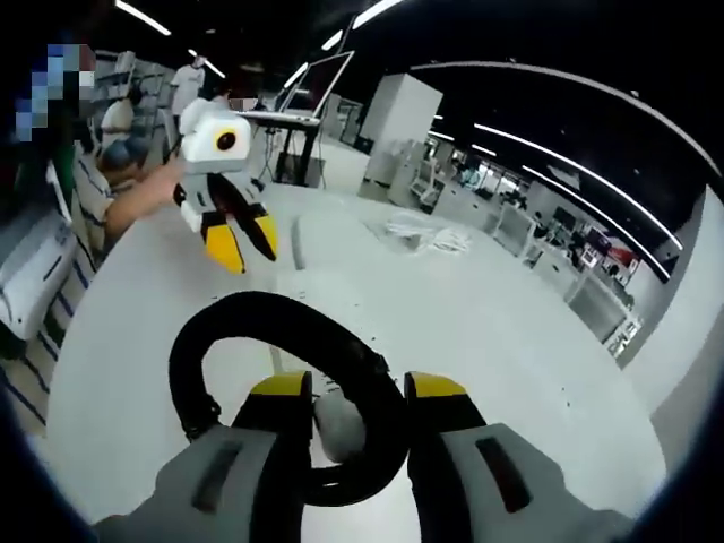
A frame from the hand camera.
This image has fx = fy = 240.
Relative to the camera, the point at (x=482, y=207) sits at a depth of 2354 millimetres.
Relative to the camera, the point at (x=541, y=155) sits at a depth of 3438 millimetres.
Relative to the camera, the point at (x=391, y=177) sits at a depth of 4528 millimetres.
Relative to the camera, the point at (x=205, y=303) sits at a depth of 207 millimetres.
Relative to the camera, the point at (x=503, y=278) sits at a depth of 551 millimetres.
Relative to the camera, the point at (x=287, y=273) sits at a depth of 275 millimetres.
